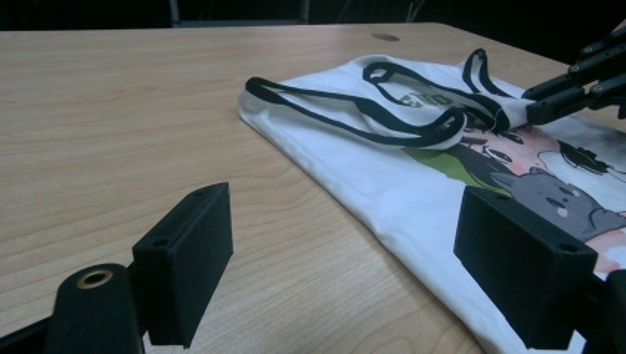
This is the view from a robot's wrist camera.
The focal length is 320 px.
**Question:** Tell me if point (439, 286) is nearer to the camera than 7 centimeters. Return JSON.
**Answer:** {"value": false}

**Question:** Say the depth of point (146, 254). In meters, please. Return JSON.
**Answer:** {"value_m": 0.064}

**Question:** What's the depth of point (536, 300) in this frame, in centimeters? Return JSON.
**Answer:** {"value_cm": 6.8}

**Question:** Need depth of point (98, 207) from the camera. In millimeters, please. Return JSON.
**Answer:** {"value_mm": 167}

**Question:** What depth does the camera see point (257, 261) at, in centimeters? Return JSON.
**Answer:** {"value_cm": 15.1}

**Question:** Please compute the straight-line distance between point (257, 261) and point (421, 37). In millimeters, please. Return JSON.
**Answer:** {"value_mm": 558}

